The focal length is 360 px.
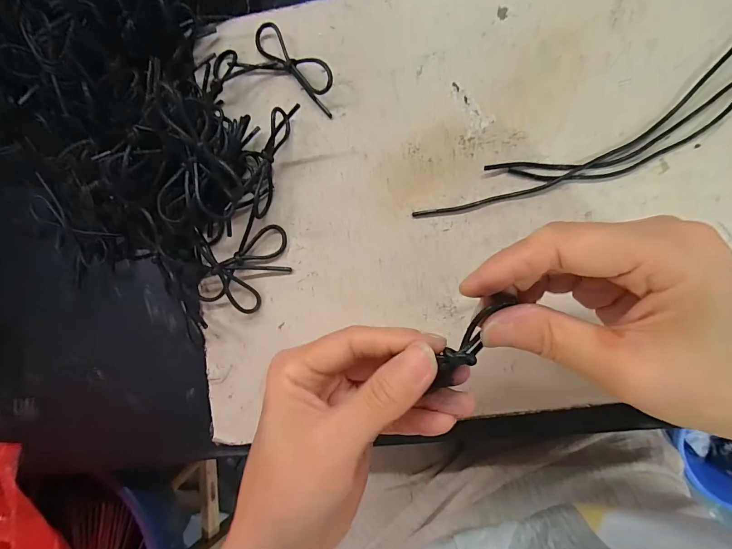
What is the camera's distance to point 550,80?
231 mm

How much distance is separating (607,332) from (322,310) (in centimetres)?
15.8

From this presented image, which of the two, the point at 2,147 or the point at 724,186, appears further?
the point at 2,147

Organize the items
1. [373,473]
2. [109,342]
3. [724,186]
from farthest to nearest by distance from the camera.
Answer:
[373,473]
[109,342]
[724,186]

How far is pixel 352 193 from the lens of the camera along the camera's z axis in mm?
240

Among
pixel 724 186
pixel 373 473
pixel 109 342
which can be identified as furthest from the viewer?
pixel 373 473

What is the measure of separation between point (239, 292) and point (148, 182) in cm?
8.8

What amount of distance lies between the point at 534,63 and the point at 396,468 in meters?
0.347

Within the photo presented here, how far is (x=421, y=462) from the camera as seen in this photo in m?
0.341

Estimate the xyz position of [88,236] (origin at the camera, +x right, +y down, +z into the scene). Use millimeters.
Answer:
(-212, -29, 272)

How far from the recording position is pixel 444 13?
0.240 m

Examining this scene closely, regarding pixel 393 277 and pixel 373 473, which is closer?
pixel 393 277

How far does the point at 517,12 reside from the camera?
23.5cm

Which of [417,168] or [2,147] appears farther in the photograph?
[2,147]

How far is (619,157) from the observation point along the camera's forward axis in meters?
0.219

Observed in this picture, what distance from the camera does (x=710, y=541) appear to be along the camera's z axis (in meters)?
0.203

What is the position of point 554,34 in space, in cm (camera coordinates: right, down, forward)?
(12.3, -15.7, 23.2)

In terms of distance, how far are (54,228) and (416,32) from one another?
12.21 inches

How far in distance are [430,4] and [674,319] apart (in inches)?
9.48

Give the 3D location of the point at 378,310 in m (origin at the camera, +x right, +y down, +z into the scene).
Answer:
(0.008, 0.024, 0.233)

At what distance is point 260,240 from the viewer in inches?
9.55

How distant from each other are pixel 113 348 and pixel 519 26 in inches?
14.84

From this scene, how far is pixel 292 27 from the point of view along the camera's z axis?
0.822ft
